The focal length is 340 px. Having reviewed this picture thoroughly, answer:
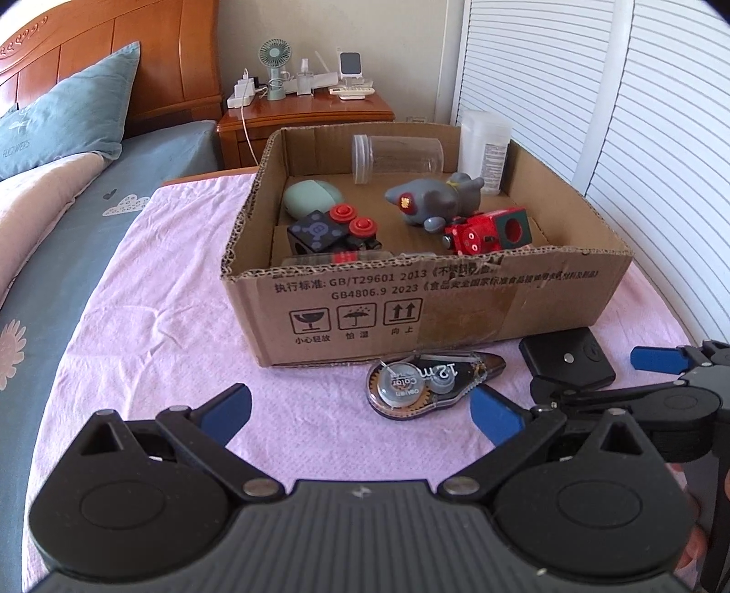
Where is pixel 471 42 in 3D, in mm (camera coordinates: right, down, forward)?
(384, -925, 879)

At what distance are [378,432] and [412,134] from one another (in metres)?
0.306

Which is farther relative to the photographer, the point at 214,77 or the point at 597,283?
the point at 214,77

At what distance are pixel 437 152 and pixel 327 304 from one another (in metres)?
0.233

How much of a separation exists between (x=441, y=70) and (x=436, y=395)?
51.16 inches

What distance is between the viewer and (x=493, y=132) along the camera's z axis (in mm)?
286

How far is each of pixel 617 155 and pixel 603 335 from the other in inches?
17.69

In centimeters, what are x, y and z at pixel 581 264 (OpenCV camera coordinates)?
(13.0, -2.5, 16.9)

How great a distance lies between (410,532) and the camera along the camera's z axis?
1.86 inches

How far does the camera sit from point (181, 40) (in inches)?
26.44

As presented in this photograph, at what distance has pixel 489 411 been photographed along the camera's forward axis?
0.390ft

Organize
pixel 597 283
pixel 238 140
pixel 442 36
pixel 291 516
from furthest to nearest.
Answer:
pixel 442 36 → pixel 238 140 → pixel 597 283 → pixel 291 516

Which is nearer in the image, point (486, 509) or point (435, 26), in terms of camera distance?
point (486, 509)

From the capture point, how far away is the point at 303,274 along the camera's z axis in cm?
15.0

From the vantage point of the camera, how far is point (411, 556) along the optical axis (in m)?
0.042

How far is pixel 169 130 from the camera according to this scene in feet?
2.658

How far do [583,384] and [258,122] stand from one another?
883 millimetres

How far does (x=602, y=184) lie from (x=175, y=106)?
1150mm

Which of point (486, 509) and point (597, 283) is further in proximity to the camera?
point (597, 283)

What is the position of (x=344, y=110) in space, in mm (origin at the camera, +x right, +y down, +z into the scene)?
(-45, -519, 794)

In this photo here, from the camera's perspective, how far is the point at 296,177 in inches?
14.02

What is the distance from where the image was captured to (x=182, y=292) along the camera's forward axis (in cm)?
24.8

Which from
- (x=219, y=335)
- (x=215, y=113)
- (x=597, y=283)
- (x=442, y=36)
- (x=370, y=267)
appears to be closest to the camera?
(x=370, y=267)
